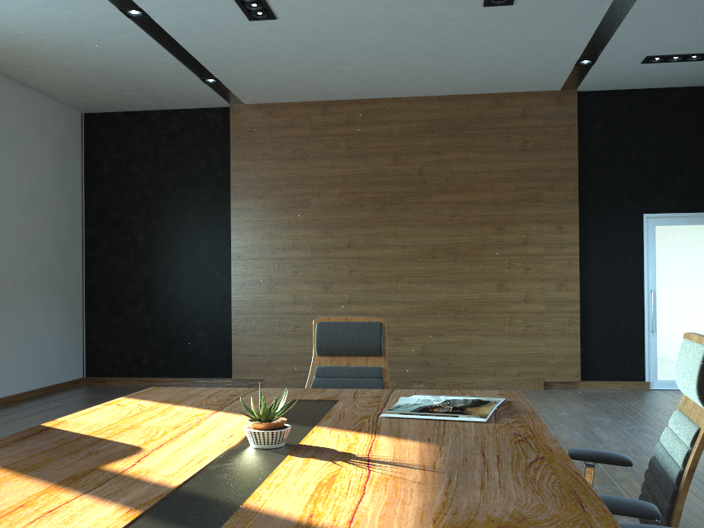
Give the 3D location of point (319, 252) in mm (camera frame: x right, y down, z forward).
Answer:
(-417, -154, 9459)

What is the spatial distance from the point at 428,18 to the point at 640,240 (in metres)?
4.19

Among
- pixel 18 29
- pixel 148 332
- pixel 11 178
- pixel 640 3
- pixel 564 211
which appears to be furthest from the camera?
pixel 148 332

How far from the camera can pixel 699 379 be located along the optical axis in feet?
6.95

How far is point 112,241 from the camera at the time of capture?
32.5ft

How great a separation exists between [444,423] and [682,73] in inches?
291

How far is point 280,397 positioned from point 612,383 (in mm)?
6848

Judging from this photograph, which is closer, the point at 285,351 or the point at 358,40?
the point at 358,40

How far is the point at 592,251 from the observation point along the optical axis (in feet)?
30.0

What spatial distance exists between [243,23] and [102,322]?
4.98 m

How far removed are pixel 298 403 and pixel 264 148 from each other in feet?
22.7

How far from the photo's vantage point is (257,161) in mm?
9601

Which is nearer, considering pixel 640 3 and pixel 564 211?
pixel 640 3

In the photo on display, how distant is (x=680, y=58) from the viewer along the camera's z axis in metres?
7.95

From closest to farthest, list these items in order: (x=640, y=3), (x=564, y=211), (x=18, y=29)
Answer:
(x=640, y=3)
(x=18, y=29)
(x=564, y=211)

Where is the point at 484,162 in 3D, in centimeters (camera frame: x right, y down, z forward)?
(166, -128, 923)

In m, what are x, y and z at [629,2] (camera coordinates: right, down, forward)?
(2.38, -2.25, 6.37)

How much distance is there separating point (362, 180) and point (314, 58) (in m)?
2.03

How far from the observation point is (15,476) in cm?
187

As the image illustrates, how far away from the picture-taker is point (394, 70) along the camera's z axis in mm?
8247

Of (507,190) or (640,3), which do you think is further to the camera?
(507,190)

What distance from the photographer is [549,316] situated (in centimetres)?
908

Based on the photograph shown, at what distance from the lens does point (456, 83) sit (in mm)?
8811
